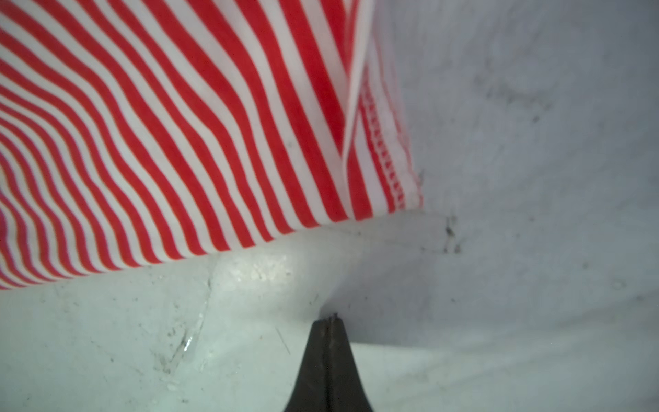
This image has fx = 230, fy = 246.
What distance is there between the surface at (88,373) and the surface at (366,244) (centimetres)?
17.4 centimetres
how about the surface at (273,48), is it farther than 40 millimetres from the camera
Yes
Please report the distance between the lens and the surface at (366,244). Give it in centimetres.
8.6 centimetres
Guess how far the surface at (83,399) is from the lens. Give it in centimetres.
13.9 centimetres
